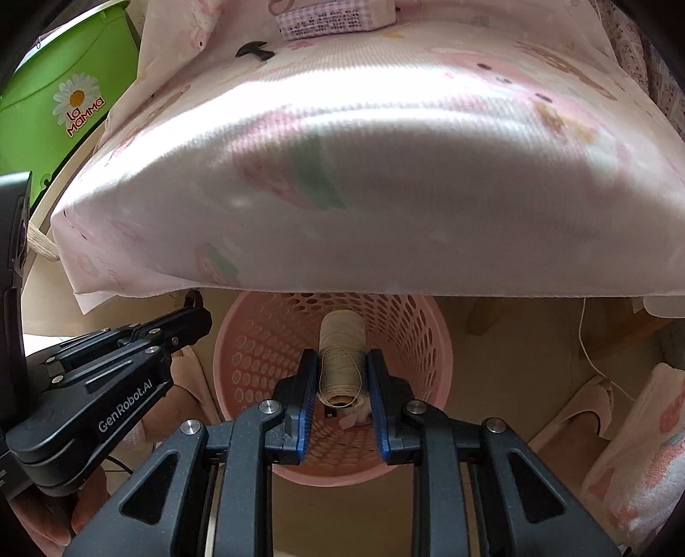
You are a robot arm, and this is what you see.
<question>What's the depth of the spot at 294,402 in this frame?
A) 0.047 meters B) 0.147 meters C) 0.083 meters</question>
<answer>C) 0.083 meters</answer>
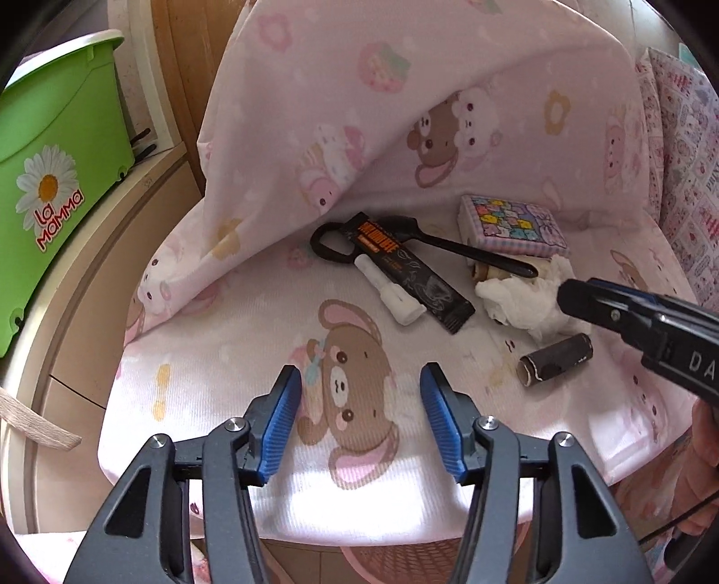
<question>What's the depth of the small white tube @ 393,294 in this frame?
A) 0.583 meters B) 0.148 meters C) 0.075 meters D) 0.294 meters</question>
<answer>B) 0.148 meters</answer>
